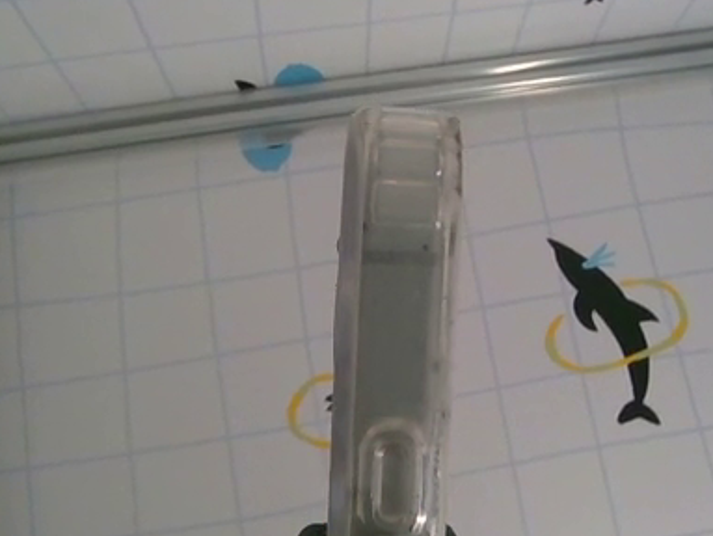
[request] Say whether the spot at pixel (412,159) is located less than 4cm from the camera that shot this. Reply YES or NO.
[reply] NO
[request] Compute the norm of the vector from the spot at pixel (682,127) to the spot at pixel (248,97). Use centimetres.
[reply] Looks like 42.3cm.
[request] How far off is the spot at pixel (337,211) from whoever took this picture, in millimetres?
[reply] Looks like 691mm.
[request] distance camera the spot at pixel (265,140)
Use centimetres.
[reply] It's 70.9cm away.
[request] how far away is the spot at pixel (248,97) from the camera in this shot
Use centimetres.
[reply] Estimated at 69.4cm.
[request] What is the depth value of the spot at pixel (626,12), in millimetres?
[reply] Maybe 672mm.
